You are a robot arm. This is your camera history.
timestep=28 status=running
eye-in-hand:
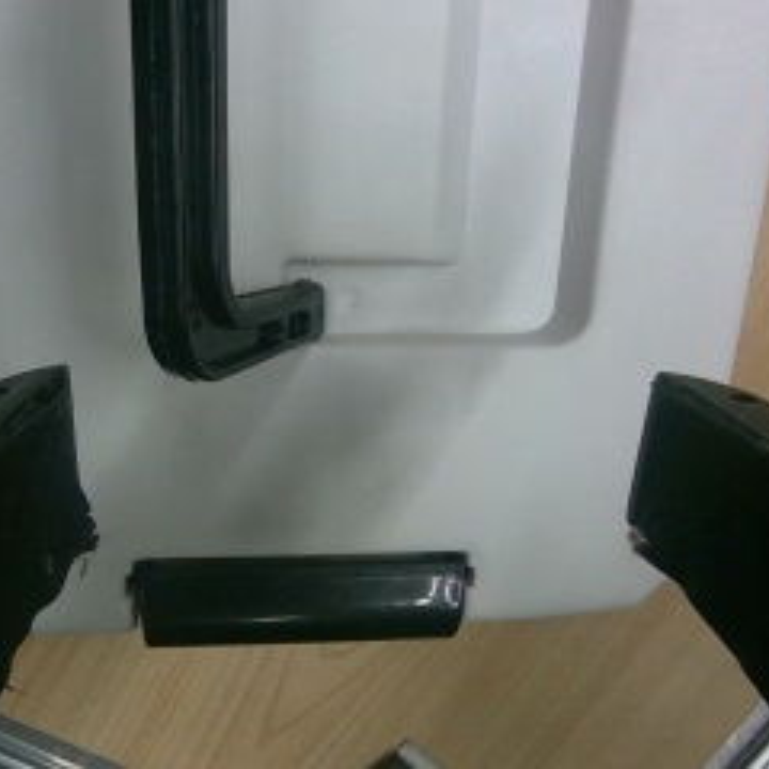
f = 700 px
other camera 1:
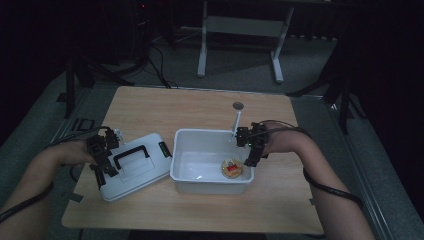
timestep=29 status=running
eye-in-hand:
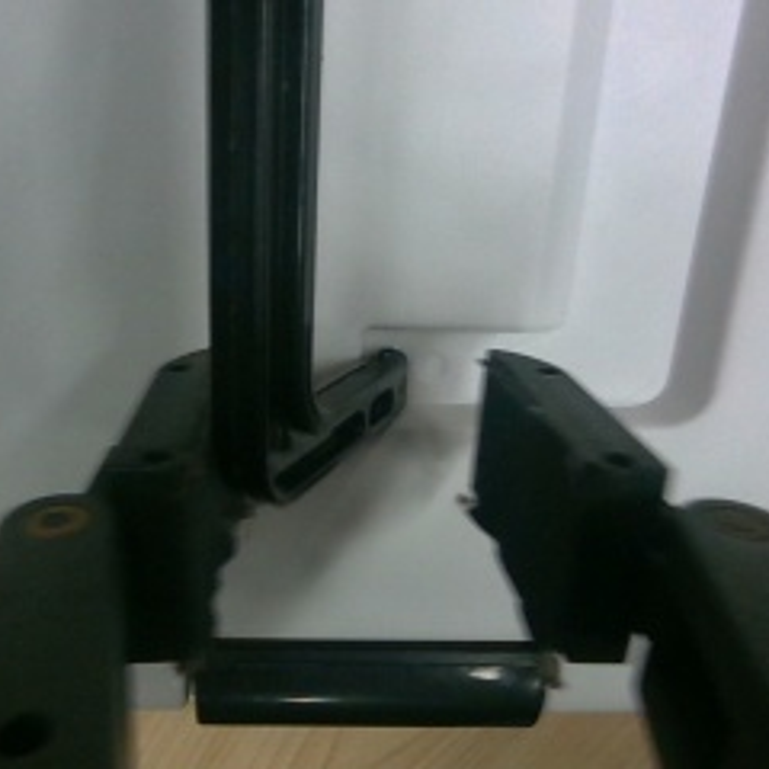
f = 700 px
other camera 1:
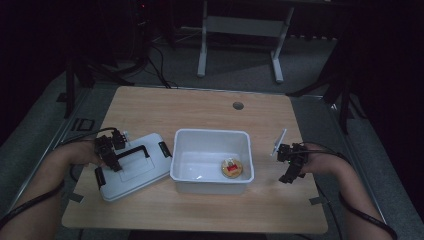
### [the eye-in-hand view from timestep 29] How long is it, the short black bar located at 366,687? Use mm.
Probably 64 mm.

